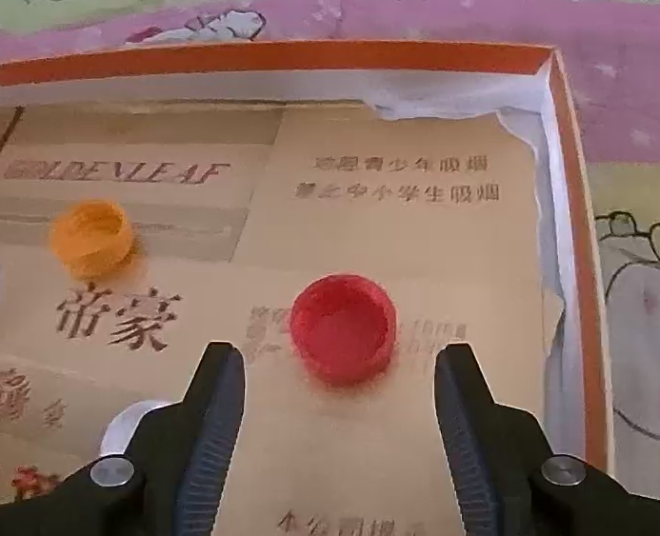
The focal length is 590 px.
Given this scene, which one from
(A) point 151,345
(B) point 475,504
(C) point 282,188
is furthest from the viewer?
(C) point 282,188

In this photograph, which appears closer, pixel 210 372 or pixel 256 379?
pixel 210 372

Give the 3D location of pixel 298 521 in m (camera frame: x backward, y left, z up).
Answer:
(-0.150, 0.009, -0.069)

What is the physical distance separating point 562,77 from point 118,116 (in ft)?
0.64

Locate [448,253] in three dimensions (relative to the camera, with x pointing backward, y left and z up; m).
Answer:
(-0.191, -0.039, 0.004)

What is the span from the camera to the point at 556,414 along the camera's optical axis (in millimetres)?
156

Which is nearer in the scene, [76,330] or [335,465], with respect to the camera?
[335,465]

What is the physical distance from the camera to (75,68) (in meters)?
0.25

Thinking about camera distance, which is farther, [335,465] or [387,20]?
[387,20]

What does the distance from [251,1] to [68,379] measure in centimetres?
23.3

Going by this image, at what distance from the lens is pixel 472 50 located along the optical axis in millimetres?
210

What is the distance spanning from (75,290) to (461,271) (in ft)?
0.44

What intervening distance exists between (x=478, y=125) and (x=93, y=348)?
0.542ft

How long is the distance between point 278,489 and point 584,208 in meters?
0.12

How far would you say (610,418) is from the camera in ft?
0.41

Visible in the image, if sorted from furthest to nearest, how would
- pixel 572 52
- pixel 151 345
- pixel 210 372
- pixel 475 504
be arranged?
pixel 572 52 > pixel 151 345 > pixel 210 372 > pixel 475 504

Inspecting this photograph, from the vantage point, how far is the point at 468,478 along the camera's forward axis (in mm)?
91

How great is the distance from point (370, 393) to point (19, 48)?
31.9 centimetres

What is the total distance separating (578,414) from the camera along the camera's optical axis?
0.469ft

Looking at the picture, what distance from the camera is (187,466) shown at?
3.37 inches

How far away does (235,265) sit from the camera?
7.83 inches

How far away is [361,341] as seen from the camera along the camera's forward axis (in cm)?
16.8

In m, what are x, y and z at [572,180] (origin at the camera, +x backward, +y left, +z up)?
(-0.172, -0.076, 0.026)
